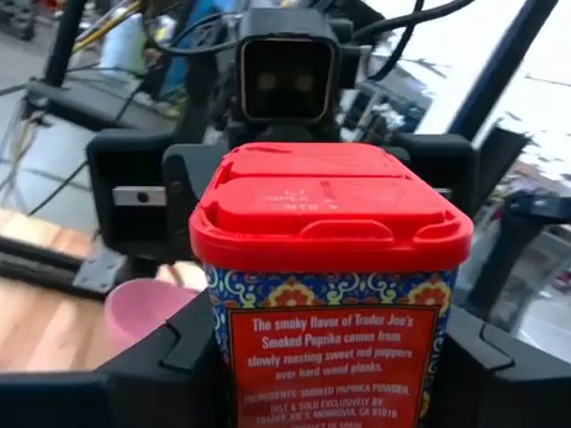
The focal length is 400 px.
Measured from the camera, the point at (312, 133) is 20.6 cm away.
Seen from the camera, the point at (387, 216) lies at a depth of 6.4 cm.
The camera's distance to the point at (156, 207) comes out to 19.3 cm.
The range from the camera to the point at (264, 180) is 7.8 cm.
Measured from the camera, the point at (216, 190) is 7.3 cm away.
